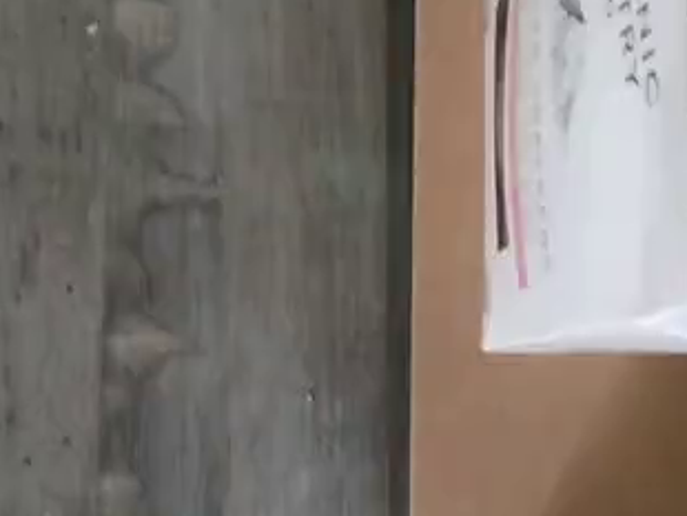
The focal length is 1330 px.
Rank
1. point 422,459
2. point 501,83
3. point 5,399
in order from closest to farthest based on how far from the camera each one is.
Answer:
1. point 501,83
2. point 422,459
3. point 5,399

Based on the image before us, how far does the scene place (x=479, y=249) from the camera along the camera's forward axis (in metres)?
0.38

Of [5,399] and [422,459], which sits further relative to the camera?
[5,399]

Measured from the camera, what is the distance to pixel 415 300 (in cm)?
38.4

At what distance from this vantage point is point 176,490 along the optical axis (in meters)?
0.44

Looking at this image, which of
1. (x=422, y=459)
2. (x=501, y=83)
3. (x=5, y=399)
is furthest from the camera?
(x=5, y=399)

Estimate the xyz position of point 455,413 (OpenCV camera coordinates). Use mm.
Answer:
(32, 44, 379)

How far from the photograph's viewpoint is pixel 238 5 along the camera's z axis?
0.46m

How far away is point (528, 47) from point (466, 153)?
0.08 m

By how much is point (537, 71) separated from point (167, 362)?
19.2cm

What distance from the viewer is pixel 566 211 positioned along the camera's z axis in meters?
0.28

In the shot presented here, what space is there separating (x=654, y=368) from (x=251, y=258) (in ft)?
0.46

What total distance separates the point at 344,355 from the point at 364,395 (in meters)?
0.01

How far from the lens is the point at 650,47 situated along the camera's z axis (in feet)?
0.72

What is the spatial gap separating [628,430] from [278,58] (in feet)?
0.57

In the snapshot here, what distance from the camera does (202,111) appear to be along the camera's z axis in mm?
451

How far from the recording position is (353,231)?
1.485 feet

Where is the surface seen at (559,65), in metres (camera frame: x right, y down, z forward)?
(0.046, -0.041, 0.279)

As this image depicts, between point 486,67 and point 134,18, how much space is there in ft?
0.44

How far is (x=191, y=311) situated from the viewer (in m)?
0.44

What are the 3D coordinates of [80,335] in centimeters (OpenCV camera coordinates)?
(-8.5, 2.5, 43.9)

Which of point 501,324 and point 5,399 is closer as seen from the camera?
point 501,324

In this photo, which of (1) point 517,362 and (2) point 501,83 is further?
(1) point 517,362
